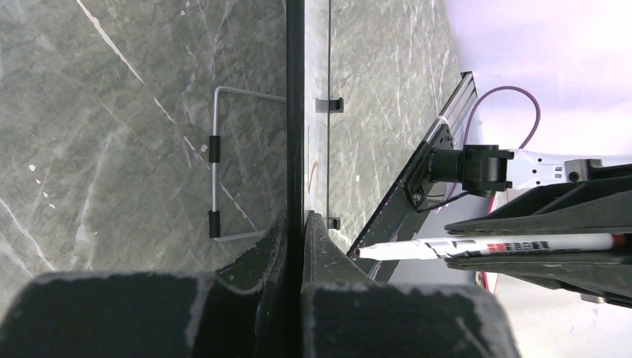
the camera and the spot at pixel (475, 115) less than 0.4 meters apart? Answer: No.
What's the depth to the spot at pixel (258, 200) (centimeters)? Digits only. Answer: 36.0
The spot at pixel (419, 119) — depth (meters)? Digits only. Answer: 0.605
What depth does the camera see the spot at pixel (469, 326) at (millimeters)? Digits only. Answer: 31
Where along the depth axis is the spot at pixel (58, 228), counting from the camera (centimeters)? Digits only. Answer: 23.5
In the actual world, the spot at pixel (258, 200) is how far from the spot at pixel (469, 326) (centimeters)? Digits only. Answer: 33.8
